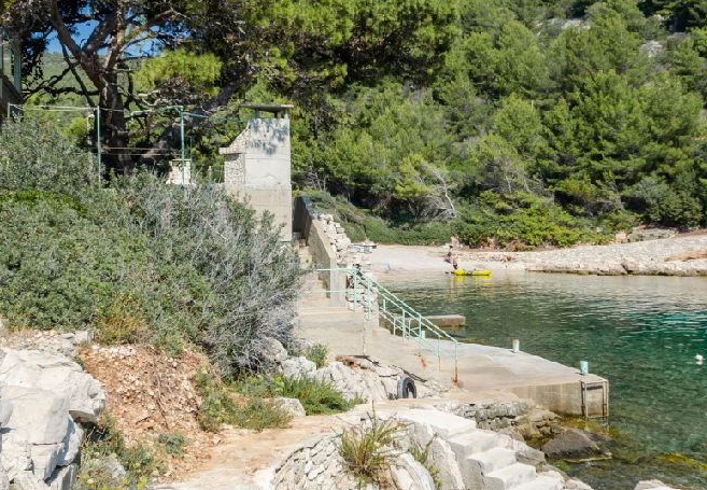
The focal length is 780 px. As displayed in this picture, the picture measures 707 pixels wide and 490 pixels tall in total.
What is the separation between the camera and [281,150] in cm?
1981

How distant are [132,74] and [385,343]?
793 cm

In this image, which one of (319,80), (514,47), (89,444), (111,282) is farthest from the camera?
(514,47)

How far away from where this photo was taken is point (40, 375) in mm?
6669

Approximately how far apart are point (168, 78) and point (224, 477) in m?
11.1

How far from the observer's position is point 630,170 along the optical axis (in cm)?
5199

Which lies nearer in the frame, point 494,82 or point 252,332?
point 252,332

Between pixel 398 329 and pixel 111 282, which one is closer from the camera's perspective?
pixel 111 282

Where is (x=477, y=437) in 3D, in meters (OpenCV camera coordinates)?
(1.59, 2.45, 9.96)

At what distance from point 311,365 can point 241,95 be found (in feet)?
36.4

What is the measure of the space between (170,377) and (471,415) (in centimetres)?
587

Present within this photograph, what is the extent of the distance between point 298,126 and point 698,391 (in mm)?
26631

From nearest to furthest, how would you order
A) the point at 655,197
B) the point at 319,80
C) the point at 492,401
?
the point at 492,401, the point at 319,80, the point at 655,197

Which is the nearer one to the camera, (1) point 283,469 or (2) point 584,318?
(1) point 283,469

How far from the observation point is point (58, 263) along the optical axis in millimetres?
8910

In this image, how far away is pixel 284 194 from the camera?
780 inches

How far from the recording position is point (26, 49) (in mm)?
22725

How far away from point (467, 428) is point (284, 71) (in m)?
10.0

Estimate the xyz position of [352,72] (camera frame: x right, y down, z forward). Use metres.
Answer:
(-0.01, -4.50, 20.41)

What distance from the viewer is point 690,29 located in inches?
2949

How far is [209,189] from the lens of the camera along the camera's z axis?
1255cm

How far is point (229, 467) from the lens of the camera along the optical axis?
7.26 metres

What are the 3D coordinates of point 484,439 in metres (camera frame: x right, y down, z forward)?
(1.68, 2.48, 9.95)
